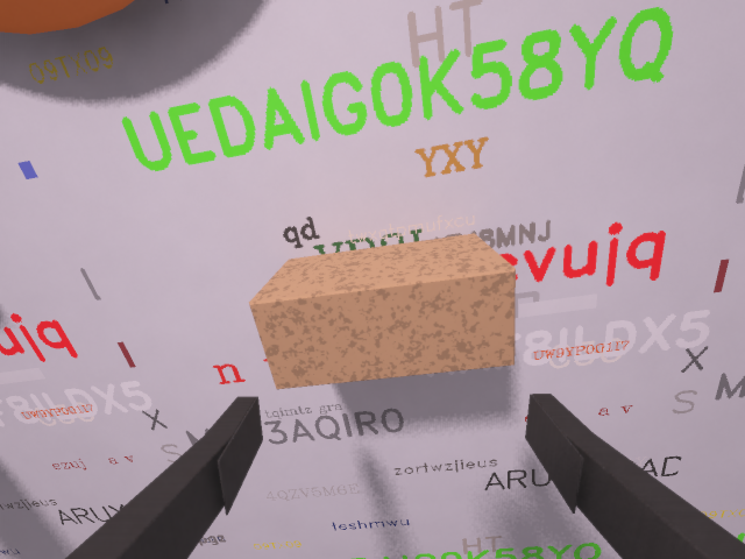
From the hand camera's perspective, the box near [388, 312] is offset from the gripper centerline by 0.037 m up.
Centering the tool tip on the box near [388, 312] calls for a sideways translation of 0.002 m left.
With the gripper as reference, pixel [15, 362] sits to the left.
